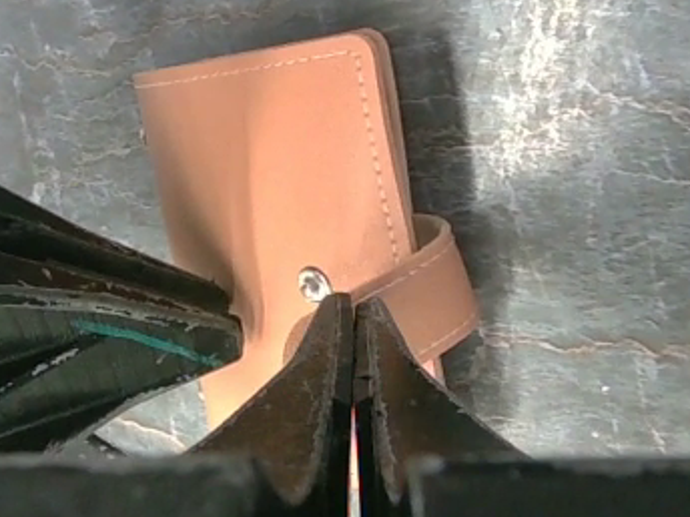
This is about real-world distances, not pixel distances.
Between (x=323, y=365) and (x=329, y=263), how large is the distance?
0.207 ft

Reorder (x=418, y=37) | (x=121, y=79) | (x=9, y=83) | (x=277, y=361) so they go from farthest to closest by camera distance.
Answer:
1. (x=9, y=83)
2. (x=121, y=79)
3. (x=277, y=361)
4. (x=418, y=37)

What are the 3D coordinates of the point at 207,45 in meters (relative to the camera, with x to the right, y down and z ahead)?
(-0.034, -0.054, 0.196)

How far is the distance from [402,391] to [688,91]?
0.082 meters

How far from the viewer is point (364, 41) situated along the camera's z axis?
148mm

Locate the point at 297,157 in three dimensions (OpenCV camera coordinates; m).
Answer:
(-0.010, -0.021, 0.166)

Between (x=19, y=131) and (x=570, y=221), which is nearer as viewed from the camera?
(x=570, y=221)

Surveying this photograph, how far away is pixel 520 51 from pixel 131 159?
121 millimetres

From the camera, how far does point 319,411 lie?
0.303 feet

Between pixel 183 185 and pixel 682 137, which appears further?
pixel 183 185

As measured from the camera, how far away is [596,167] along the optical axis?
151mm

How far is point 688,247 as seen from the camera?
14.7 cm

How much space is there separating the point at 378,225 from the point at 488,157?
1.09 inches

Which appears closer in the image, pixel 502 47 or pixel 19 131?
pixel 502 47

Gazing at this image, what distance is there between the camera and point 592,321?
163 millimetres

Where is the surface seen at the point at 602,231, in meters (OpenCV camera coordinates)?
(0.051, -0.005, 0.155)

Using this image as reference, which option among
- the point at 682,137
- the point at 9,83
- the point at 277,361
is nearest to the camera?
the point at 682,137

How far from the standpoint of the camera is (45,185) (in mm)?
251

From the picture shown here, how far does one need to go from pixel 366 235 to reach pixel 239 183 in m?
0.035

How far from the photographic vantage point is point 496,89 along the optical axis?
6.19 inches

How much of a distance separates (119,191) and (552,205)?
13.2 cm

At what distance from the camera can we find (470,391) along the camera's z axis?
0.186 meters

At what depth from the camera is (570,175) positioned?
0.155 metres
